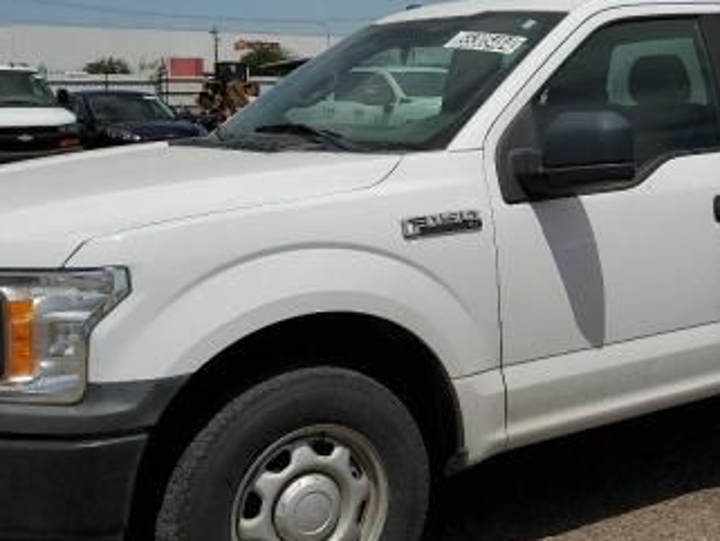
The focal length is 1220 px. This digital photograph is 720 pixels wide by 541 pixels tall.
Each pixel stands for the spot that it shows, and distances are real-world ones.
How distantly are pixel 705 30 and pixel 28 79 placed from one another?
15.5m

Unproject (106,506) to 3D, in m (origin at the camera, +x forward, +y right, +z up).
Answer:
(3.24, -0.65, -0.60)

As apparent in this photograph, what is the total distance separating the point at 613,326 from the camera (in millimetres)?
4055

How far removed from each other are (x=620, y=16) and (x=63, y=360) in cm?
228

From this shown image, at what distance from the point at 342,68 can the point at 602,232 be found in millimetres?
1349

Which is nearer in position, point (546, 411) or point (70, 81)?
point (546, 411)

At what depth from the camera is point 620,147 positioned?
3695 millimetres

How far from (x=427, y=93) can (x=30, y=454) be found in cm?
178

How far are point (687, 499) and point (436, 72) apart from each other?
6.35 ft

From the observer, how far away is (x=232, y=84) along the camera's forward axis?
2423 cm

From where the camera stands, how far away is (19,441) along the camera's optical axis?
323 centimetres

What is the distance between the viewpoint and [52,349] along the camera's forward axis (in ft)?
10.6

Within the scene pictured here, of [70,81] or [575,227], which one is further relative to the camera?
[70,81]

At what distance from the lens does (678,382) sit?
4267 millimetres

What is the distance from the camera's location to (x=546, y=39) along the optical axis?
4.08 meters

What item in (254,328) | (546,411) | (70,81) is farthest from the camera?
(70,81)

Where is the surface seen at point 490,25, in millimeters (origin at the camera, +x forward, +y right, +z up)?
(4347, 469, 884)

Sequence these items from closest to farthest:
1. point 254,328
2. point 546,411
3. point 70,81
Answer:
point 254,328 < point 546,411 < point 70,81

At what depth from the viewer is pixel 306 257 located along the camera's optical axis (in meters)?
3.48

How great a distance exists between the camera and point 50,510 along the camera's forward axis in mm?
3246

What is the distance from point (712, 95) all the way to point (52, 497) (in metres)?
2.72

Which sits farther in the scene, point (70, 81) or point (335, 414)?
point (70, 81)

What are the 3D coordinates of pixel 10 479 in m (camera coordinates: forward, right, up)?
(3.24, -0.88, -0.53)
